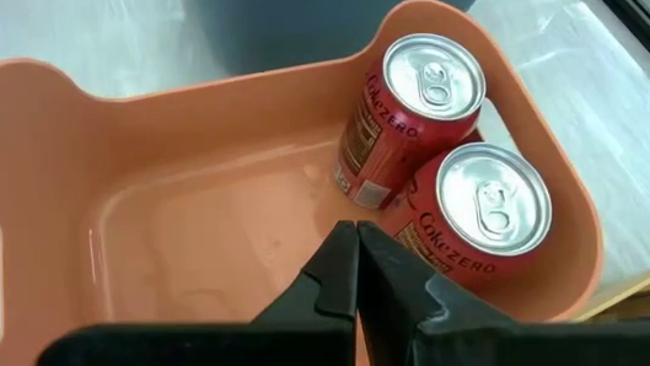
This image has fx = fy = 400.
1. depth from camera for the spot at (386,260)
I need it in metres.
About 0.080 m.
2. Give the depth of the spot at (220,231) relative to the camera. I need it in metres.
About 0.286 m.
3. How far does the camera sit from the spot at (129,301)? I need it in metres.
About 0.260 m.
4. What's the depth of the spot at (322,166) in this frame? I need it in metres.
About 0.316 m.
